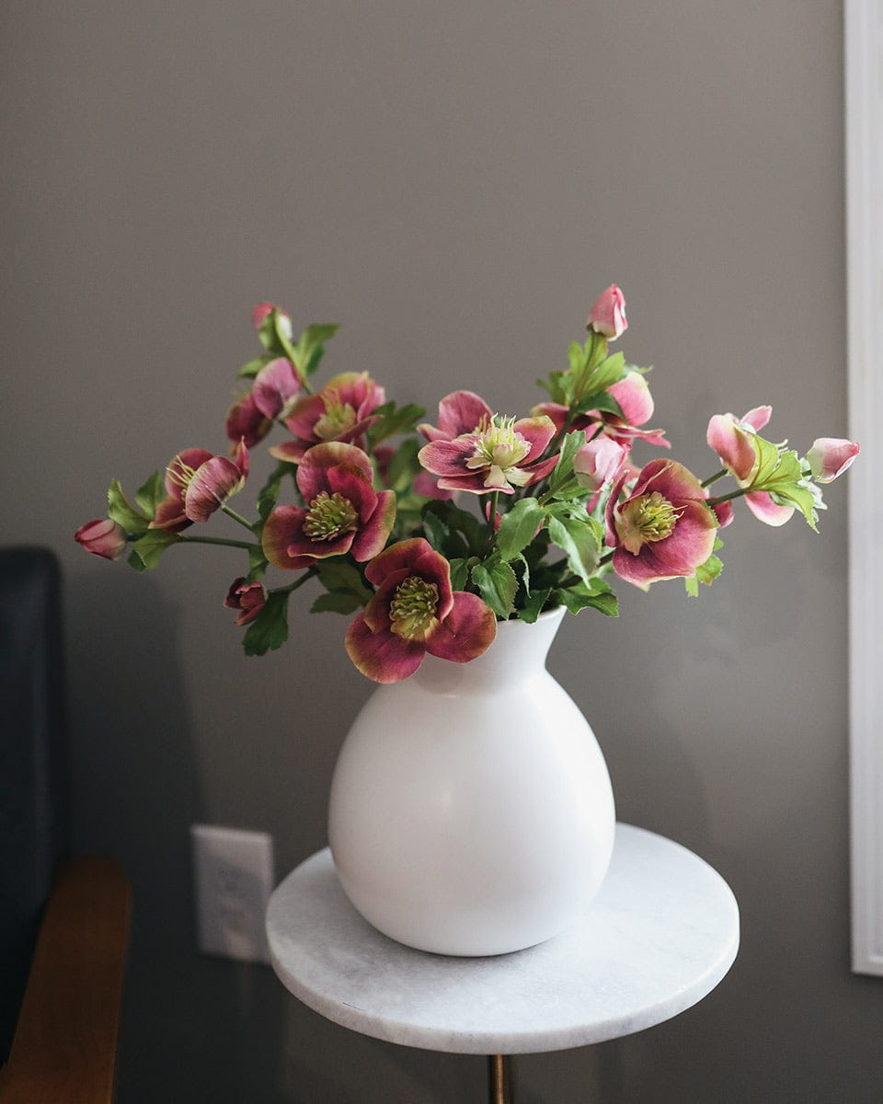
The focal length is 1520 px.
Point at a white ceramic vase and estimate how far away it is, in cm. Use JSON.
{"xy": [471, 801], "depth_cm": 92.4}
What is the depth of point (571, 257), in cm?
115.9
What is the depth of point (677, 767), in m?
1.18
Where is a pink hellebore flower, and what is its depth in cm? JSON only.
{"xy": [416, 615], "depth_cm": 89.4}
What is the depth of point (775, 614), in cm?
112.6
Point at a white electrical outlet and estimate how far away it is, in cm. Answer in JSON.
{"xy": [232, 890], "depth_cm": 135.0}
